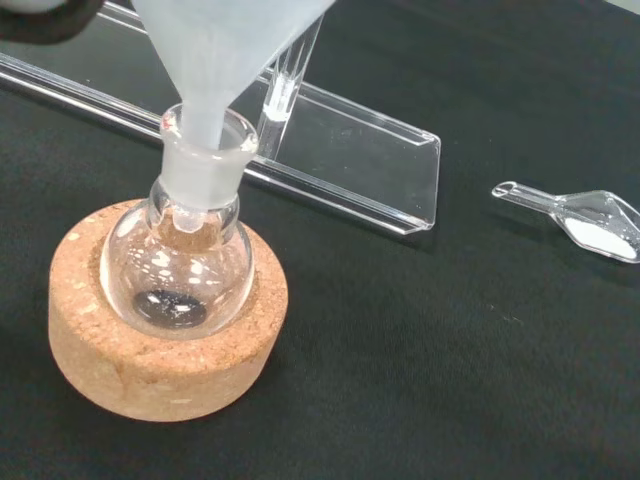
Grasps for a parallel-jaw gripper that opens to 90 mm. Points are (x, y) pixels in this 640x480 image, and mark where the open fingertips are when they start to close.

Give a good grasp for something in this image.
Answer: [[71, 130], [319, 190]]

